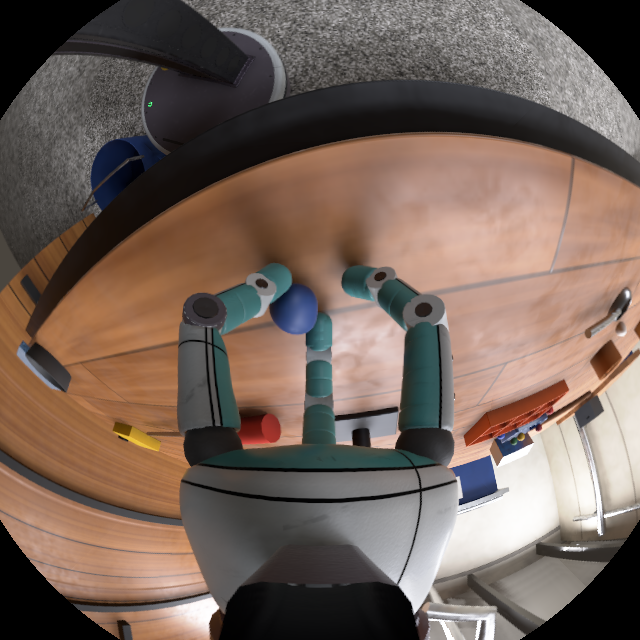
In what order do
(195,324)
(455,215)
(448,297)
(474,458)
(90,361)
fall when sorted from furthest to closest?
(474,458), (90,361), (448,297), (455,215), (195,324)

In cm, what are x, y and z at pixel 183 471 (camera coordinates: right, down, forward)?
(-97.2, 107.9, 116.0)

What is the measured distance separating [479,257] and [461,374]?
0.14 meters

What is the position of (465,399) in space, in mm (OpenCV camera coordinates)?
(191, 105, 244)

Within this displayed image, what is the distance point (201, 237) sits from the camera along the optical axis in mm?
100

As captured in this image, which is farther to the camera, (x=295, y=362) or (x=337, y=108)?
(x=295, y=362)

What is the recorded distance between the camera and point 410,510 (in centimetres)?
2.6

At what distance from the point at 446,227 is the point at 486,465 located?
356.2 centimetres

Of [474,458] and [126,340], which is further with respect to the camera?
[474,458]

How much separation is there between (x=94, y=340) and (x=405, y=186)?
31.1 cm

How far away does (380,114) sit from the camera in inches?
3.86

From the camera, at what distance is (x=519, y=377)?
218 millimetres

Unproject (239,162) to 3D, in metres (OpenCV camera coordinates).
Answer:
(-0.054, -0.106, 0.121)

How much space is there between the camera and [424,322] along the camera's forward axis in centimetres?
6.5

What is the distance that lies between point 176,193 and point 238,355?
13.8 centimetres

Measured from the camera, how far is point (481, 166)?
0.230ft

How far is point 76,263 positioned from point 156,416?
294 mm

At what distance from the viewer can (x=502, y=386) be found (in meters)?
0.23

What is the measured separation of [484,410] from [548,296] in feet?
0.83

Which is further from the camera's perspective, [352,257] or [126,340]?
[126,340]

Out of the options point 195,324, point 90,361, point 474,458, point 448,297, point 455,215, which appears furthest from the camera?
point 474,458

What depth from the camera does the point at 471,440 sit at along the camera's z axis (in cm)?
35.3

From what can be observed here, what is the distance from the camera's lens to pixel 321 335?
12.4 centimetres
